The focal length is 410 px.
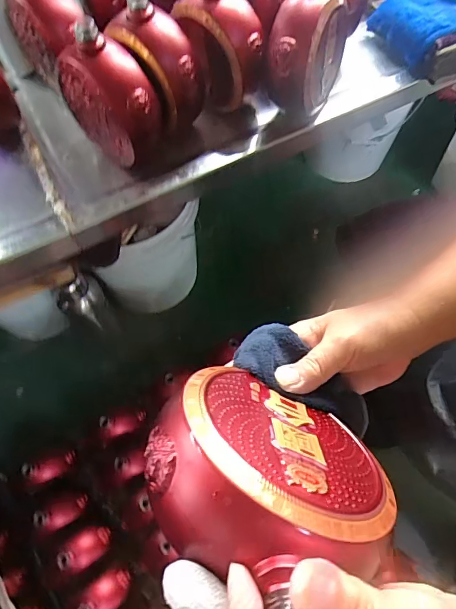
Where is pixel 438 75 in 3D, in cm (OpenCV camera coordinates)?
(30.1, -32.6, 58.2)

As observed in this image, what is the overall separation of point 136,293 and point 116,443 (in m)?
0.391

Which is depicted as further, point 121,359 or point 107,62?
point 121,359

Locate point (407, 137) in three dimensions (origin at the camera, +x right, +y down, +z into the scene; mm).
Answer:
(544, -505, 1236)

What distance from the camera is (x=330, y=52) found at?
0.505m

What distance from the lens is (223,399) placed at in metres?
0.230

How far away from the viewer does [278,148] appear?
561 millimetres

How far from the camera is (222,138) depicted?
0.552 meters

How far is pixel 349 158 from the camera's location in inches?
49.00

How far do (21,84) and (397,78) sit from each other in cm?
57.5

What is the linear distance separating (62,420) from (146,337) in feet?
1.188

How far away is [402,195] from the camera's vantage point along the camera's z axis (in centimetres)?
145.4

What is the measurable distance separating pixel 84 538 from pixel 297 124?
810 mm

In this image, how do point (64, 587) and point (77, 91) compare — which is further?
point (64, 587)

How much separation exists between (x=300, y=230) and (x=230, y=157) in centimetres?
91.5

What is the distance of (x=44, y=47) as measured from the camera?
523mm

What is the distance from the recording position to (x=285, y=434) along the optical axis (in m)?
0.225

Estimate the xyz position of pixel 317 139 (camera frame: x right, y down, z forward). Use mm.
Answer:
(131, -243, 601)

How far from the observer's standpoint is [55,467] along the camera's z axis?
0.814 meters

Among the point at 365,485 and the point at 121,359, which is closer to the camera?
the point at 365,485

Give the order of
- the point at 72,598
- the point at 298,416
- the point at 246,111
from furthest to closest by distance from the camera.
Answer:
1. the point at 72,598
2. the point at 246,111
3. the point at 298,416

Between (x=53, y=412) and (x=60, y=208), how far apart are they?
89.0cm

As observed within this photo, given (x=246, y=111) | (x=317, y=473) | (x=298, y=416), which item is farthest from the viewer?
(x=246, y=111)
